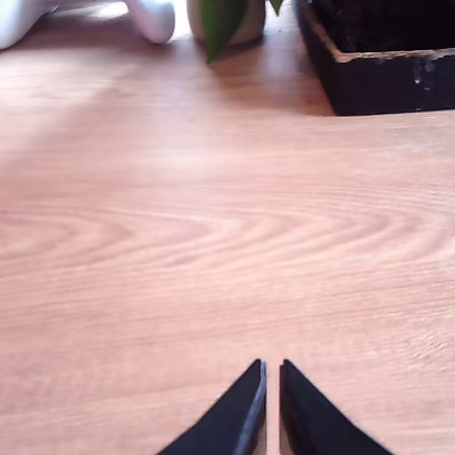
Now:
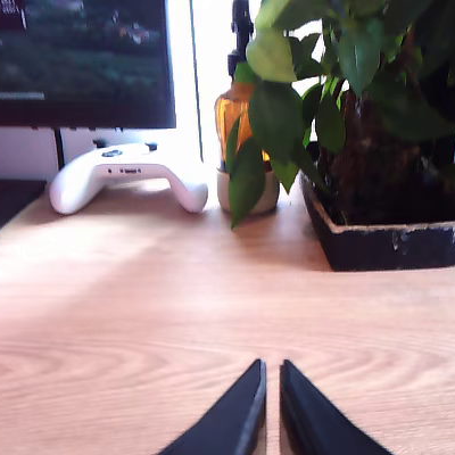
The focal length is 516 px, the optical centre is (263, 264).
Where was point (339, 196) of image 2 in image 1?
[343, 15]
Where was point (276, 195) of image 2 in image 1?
[262, 18]
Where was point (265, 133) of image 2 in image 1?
out of view
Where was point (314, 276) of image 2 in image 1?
[313, 123]
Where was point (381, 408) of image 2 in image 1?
[400, 284]
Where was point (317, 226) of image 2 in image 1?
[316, 58]
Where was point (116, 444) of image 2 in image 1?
[70, 336]
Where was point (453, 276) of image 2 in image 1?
out of view
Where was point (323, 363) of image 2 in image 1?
[328, 231]
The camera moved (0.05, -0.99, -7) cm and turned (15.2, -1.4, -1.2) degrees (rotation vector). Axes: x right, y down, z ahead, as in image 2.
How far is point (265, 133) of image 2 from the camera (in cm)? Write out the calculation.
In image 1: out of view, so can't triangulate
Depth ≈ 38.0 cm
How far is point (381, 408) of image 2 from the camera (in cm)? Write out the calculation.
In image 1: (400, 284)
Lens distortion: small
Corrected for the turn = (400, 284) rotated by (-15.2, 1.4, 1.2) degrees = (419, 430)
Parallax in x = 419 − 381 = 38 px
Pixels from centre = 419 − 263 = 156 px
Depth = (focal length × move right − pixels from centre × move ahead) / parallax = (516 × 0.05 − 156 × (-7)) / 38 = (25.8 − (-1092)) / 38 = 1117.8 / 38 = 29.4 cm
